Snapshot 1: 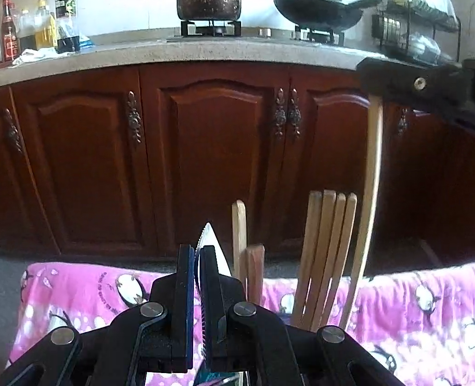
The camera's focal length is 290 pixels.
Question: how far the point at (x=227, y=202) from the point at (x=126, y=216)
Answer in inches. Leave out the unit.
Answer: 13.2

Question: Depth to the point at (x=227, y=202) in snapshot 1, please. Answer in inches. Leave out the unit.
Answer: 35.8

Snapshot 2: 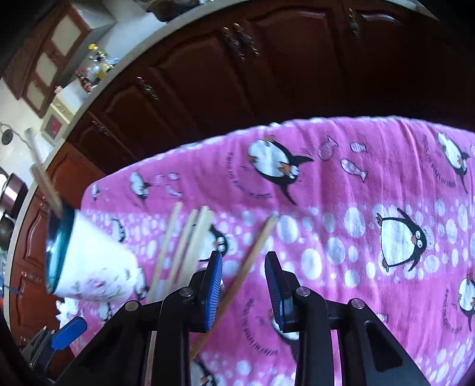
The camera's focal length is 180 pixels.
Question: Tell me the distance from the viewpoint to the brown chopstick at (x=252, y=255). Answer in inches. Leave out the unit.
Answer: 6.3

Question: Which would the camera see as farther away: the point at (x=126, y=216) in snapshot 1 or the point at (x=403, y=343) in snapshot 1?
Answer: point at (x=126, y=216) in snapshot 1

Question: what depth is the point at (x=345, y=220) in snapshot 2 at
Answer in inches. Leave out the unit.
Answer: 5.2

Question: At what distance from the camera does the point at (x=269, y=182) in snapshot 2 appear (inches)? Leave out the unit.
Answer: 6.2

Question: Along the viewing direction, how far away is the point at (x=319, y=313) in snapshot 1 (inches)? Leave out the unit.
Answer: 7.0

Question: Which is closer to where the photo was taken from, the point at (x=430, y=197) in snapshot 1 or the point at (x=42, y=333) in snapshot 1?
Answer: point at (x=42, y=333) in snapshot 1

